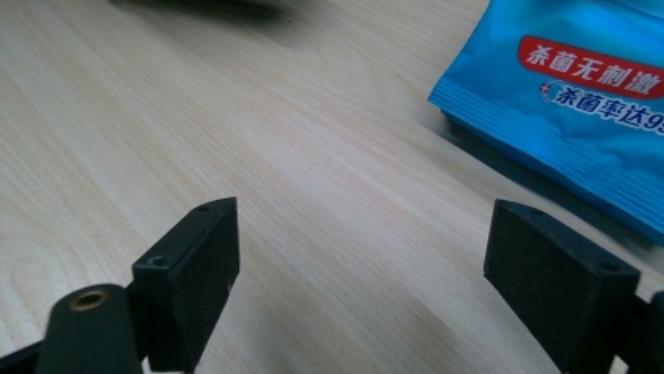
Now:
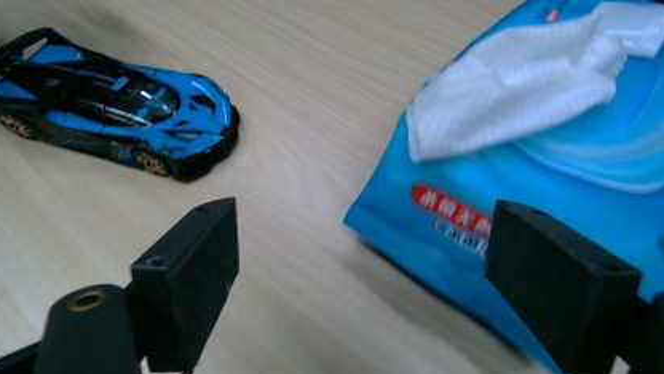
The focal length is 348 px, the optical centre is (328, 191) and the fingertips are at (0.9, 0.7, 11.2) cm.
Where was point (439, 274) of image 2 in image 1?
[543, 147]
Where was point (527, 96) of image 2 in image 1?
out of view
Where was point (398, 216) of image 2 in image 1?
[496, 84]
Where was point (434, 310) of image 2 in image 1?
[518, 192]
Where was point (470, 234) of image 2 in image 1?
[589, 92]
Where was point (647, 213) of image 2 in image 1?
out of view
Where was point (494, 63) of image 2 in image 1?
out of view
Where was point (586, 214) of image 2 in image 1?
out of view
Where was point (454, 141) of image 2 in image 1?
out of view
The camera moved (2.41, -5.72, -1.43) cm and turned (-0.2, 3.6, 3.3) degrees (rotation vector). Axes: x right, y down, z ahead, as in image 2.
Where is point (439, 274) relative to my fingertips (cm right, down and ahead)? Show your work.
Match in image 1: (543, 147)
Lens distortion: small
With the camera's turn undone = (543, 147) rotated by (0.2, -3.6, -3.3) degrees = (511, 136)
Parallax in y = 136 - 274 = -138 px
Pixels from centre = 136 - 191 = -55 px
Depth = (focal length * move down - pixels from centre * move ahead) / parallax = (348 * (-5.72) - (-55) * (-1.43)) / (-138) = (-1990.56 - 78.65) / (-138) = -2069.21 / (-138) = 15.0 cm
Right of the camera = (x - centre x) * depth / focal length = (439 - 328) * 15.0 / 348 = 4.8 cm
Down from the camera = (y - centre y) * depth / focal length = (274 - 191) * 15.0 / 348 = 3.6 cm
From the fingertips = (right, down, depth) - fingertips = (4.8, 3.6, 15.0) - (0.9, 0.7, 11.2) = (3.9, 2.9, 3.8) cm
Is that point where the fingertips would close? no
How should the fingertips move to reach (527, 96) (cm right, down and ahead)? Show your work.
Match in image 1: out of view, so can't triangulate
Depth: about 14.2 cm
Right of the camera = (x - centre x) * depth / focal length = (527 - 328) * 14.2 / 348 = 8.1 cm
Down from the camera = (y - centre y) * depth / focal length = (96 - 191) * 14.2 / 348 = -3.9 cm
From the fingertips = (right, down, depth) - fingertips = (8.1, -3.9, 14.2) - (0.9, 0.7, 11.2) = (7.2, -4.6, 3.0) cm
Is that point where the fingertips would close? no
